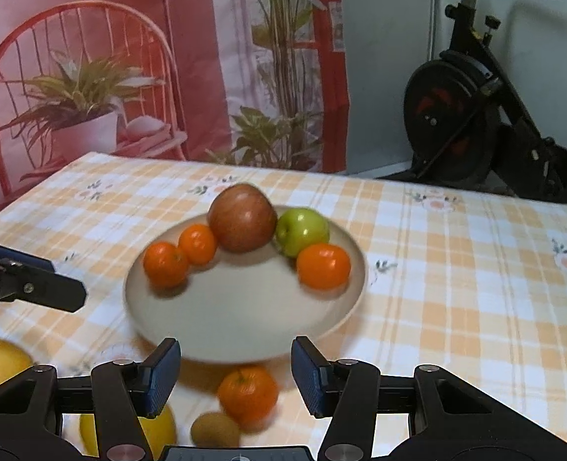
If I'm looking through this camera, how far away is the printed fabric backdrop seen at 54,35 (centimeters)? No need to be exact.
53
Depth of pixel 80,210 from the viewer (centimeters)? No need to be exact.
45
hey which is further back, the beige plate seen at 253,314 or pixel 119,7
pixel 119,7
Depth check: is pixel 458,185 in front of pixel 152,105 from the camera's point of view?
no
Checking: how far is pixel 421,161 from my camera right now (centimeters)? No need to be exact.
142
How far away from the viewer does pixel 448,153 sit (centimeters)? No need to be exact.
127
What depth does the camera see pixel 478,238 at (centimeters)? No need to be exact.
35
